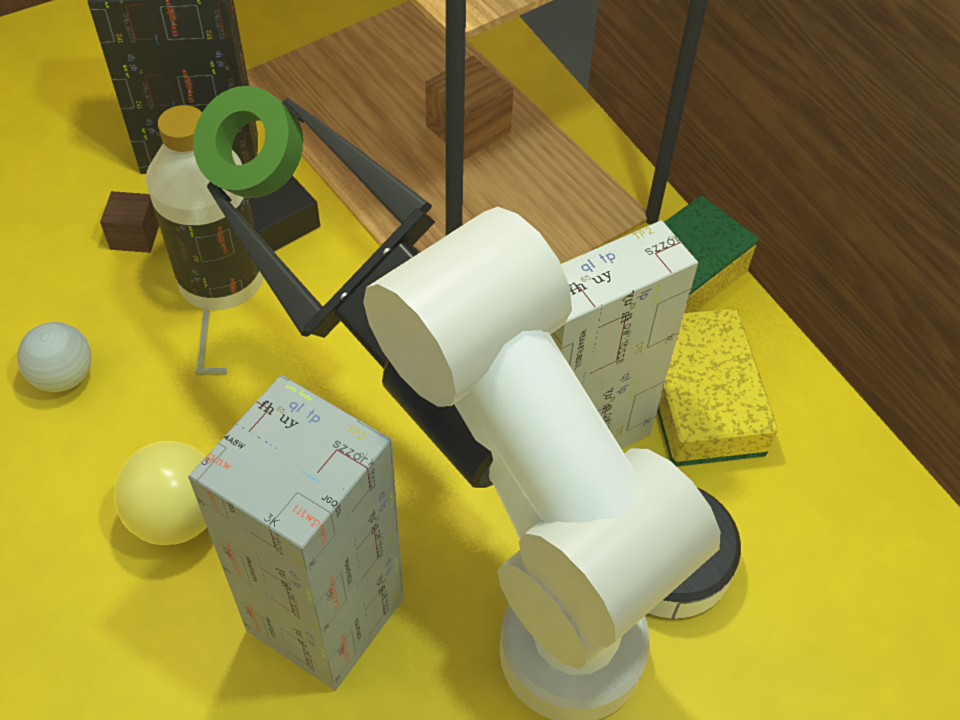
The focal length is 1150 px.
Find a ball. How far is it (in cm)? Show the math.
Pixel: (54, 357)
Edge pixels: (29, 331), (79, 381)
Span in the image = sqrt((79 - 29)**2 + (381 - 331)**2) = 71 px
Physical span ~ 4.8 cm
Depth = focal length * physical span / span in the image = 1150 * 4.8 / 71 = 77.7 cm
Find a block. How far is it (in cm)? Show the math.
Pixel: (129, 222)
Edge pixels: (127, 250), (131, 193)
Span in the image = sqrt((131 - 127)**2 + (250 - 193)**2) = 57 px
Physical span ~ 4.4 cm
Depth = focal length * physical span / span in the image = 1150 * 4.4 / 57 = 88.8 cm
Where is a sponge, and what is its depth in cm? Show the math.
Pixel: (714, 393)
Edge pixels: (705, 311), (722, 460)
Span in the image = sqrt((722 - 705)**2 + (460 - 311)**2) = 150 px
Physical span ~ 11.1 cm
Depth = focal length * physical span / span in the image = 1150 * 11.1 / 150 = 85.1 cm
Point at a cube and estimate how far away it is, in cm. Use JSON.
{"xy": [479, 106], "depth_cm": 92.3}
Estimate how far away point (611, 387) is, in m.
0.72
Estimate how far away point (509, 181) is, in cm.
94.6
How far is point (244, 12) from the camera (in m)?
1.07
